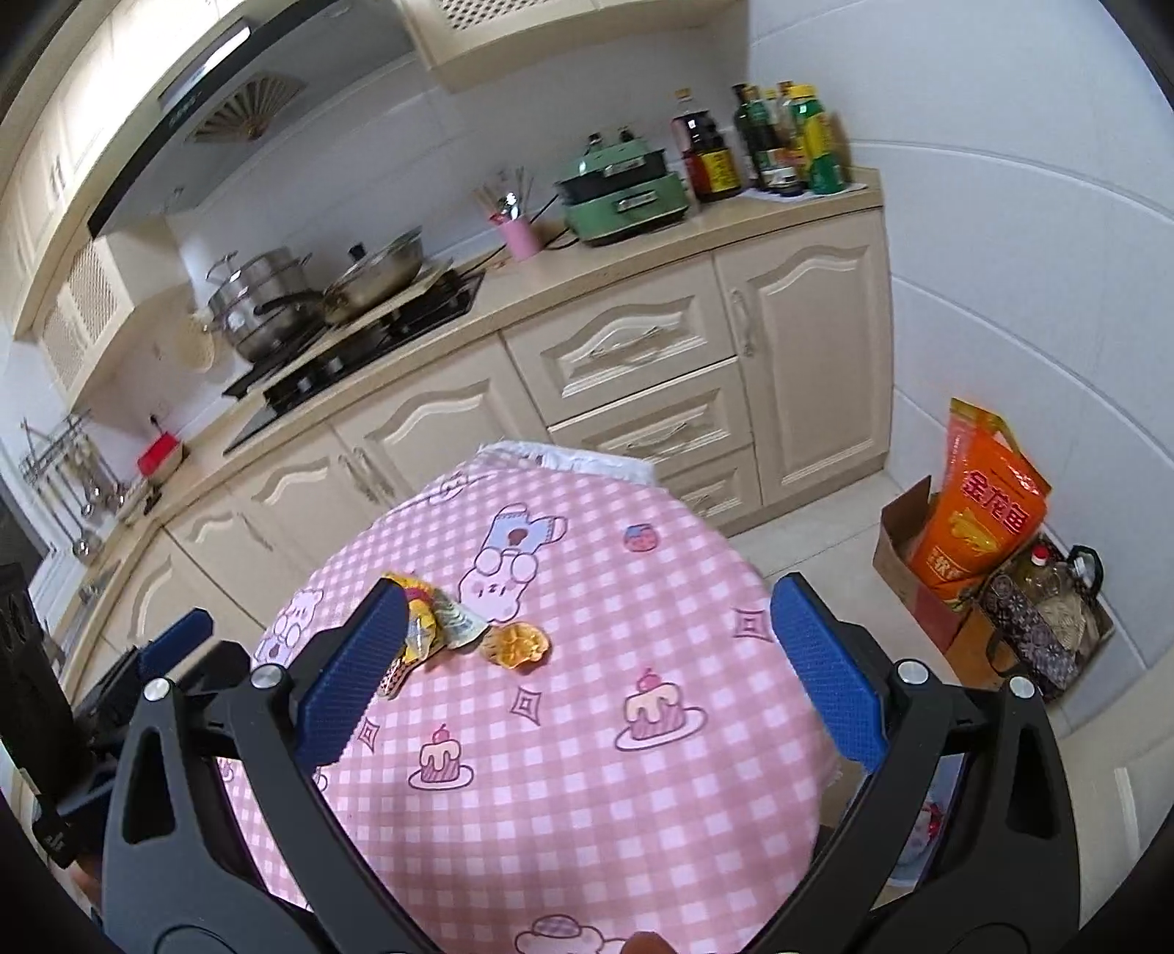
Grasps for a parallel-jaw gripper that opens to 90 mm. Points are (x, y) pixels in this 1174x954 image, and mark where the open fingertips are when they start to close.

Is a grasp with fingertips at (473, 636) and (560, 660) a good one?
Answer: No

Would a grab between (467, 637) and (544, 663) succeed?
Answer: No

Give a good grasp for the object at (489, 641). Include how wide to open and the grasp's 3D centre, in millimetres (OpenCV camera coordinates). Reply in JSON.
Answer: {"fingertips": [[509, 613], [513, 685]], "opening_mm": 64, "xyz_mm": [-58, 142, 305]}

